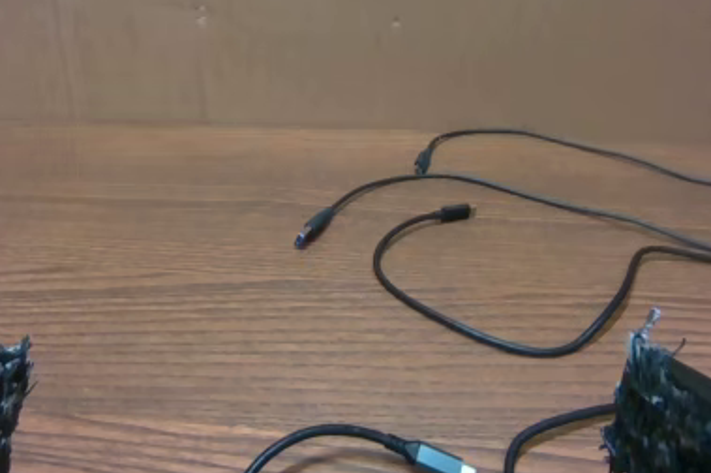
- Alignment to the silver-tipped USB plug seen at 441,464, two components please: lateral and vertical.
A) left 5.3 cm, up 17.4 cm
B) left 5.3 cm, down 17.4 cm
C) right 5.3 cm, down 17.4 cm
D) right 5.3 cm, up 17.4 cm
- C)
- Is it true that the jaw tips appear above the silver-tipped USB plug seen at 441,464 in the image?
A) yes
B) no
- A)
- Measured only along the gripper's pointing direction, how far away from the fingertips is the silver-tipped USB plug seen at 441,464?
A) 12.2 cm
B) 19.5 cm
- A)
